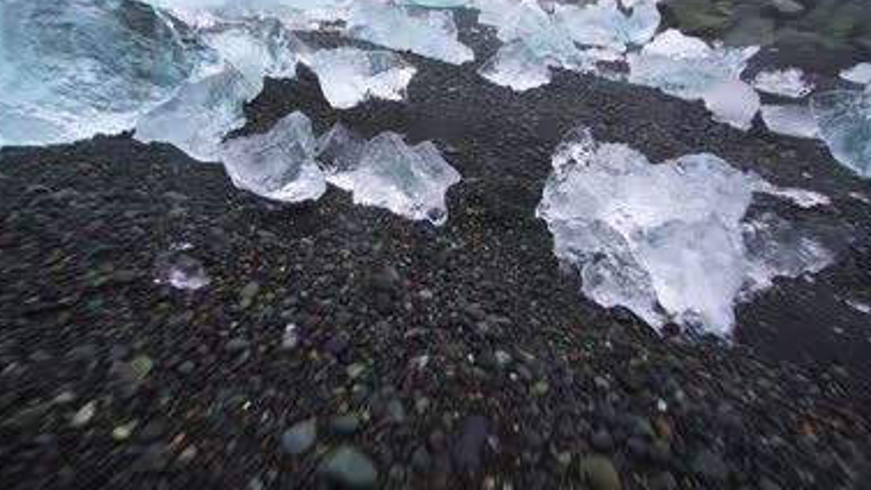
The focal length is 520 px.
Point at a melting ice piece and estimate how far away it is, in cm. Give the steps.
Position in the image: (664, 232)
Edge pixels: (546, 188), (816, 269)
Span in pixels = √((816 - 546)² + (269 - 188)²) = 282 px
Real span ≈ 51.0 cm
Distance from the camera = focal length · real span / span in pixels = 520 · 51.0 / 282 = 94.0 cm
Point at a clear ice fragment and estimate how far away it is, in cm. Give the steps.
Position in the image: (407, 31)
Edge pixels: (347, 15), (472, 52)
Span in pixels = √((472 - 347)² + (52 - 15)²) = 130 px
Real span ≈ 53.0 cm
Distance from the camera = focal length · real span / span in pixels = 520 · 53.0 / 130 = 212.0 cm
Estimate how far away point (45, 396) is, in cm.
61.2
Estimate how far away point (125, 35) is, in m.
1.152
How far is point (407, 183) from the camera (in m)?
0.978
